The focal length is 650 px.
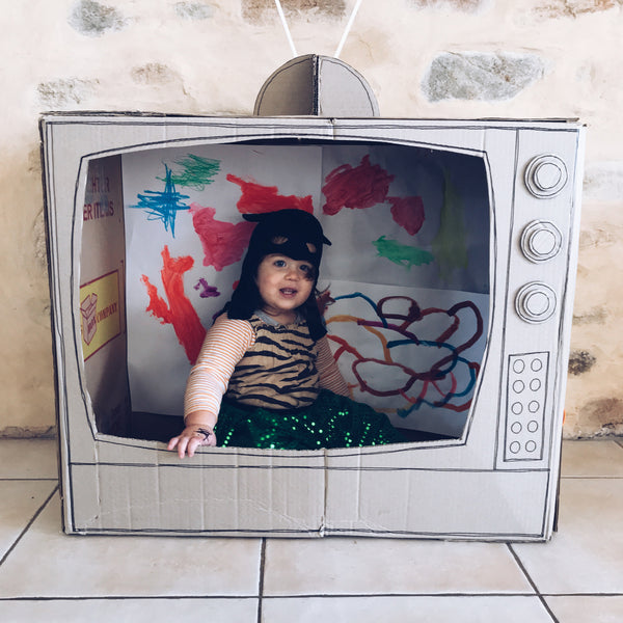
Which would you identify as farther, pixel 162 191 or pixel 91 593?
pixel 162 191

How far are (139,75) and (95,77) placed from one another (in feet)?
0.26

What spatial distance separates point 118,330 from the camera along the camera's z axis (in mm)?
1097

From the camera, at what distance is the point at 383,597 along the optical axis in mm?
756

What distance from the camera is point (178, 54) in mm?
1136

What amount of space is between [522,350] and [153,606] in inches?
21.1

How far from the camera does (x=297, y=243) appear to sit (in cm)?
105

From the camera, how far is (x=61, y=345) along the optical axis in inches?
32.0

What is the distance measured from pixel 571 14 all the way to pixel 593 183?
30 cm

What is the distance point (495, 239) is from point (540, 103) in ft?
1.69

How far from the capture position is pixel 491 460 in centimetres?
83

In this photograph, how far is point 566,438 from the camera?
1277 mm

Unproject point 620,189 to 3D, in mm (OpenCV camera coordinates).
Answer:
(566, -224, 1188)

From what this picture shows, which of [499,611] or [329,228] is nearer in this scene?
[499,611]

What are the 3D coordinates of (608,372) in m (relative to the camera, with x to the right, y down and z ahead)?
(0.57, 0.12, 1.25)

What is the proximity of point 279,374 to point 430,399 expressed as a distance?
288mm

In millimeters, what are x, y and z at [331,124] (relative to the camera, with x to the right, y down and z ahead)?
(24, -221, 764)

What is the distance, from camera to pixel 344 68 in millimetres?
959

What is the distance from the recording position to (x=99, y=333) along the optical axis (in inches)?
39.6

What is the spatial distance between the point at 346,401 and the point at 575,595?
0.45 m

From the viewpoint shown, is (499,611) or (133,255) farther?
(133,255)
